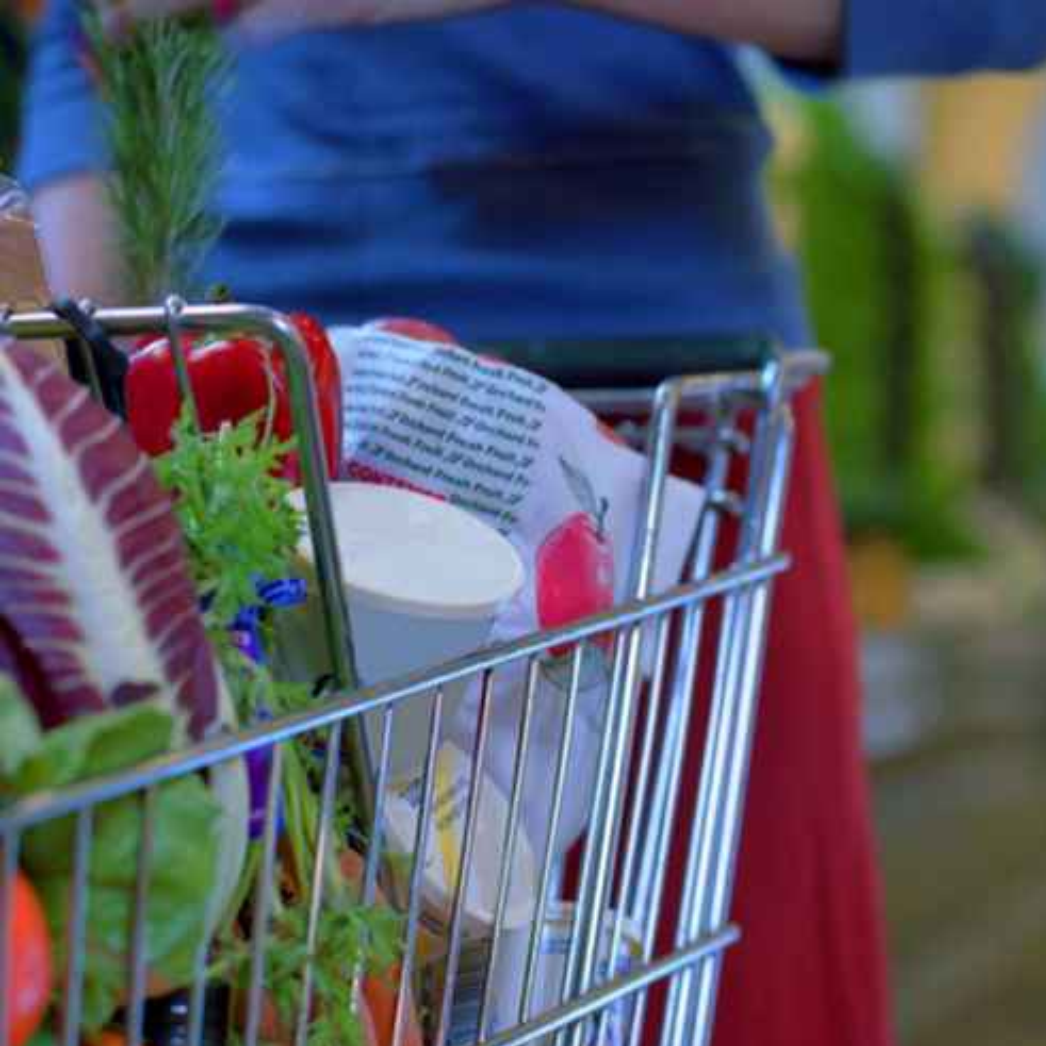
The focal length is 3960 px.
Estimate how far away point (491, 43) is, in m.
2.189
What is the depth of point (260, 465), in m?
1.514
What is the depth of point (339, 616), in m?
1.537
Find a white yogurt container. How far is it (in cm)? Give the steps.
Location: (416, 595)
Edges: (407, 491), (418, 770)
Span in pixels = sqrt((418 - 407)**2 + (770 - 491)**2) = 279 px
Physical span ~ 11.3 cm
Distance = focal length * physical span / span in pixels = 3960 * 11.3 / 279 = 160.4 cm
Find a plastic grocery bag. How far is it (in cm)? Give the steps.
Location: (542, 516)
Edges: (456, 346), (584, 827)
Span in pixels = sqrt((584 - 456)**2 + (827 - 346)**2) = 498 px
Physical span ~ 21.9 cm
Distance = focal length * physical span / span in pixels = 3960 * 21.9 / 498 = 174.1 cm
